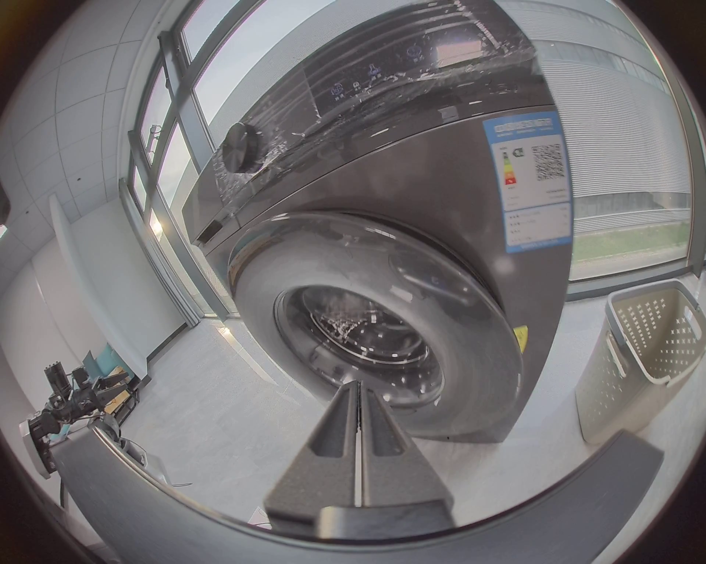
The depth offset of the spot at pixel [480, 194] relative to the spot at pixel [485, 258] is -2.6cm.
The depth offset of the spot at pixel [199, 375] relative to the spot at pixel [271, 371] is 24.1cm.
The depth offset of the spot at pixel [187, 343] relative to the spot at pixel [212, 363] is 70.6cm.
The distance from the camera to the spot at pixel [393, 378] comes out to 38.1cm.
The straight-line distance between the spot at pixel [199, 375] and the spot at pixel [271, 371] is 92.7cm.
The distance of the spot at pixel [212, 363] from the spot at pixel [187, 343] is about 129.4cm.
